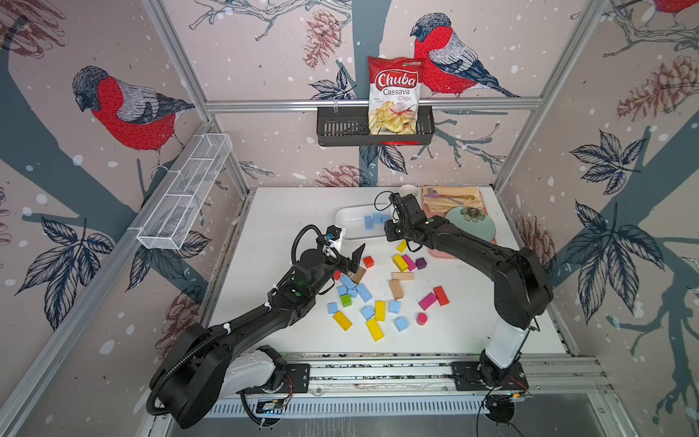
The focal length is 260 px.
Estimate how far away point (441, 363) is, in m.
0.775
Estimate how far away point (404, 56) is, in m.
0.849
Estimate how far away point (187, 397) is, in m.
0.404
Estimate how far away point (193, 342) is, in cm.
42.7
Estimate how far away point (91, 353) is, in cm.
57.3
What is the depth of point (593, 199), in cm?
76.7
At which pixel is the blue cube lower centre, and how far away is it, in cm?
(367, 311), 85.5 cm
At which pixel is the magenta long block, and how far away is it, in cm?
(426, 301), 88.9 cm
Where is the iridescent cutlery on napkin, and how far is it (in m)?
(433, 192), 1.184 m
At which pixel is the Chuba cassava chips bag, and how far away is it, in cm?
(394, 83), 83.8 cm
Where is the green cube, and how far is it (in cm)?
(346, 299), 88.1 cm
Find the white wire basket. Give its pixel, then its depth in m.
(206, 153), 0.914 m
